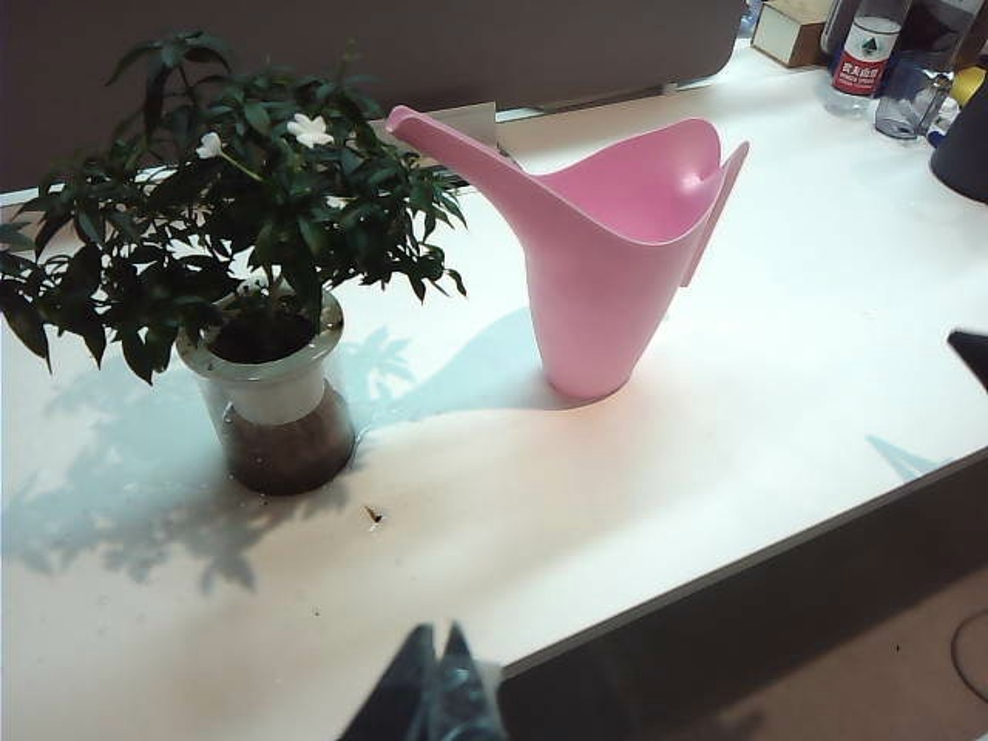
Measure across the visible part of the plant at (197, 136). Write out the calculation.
Real size ~ 18.5 cm
Edges: (171, 35), (246, 320)
Apparent size = sqrt((246 - 171)**2 + (320 - 35)**2) = 295 px
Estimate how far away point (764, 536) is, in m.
0.550
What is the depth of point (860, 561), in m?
1.402
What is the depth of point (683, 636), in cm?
127.2
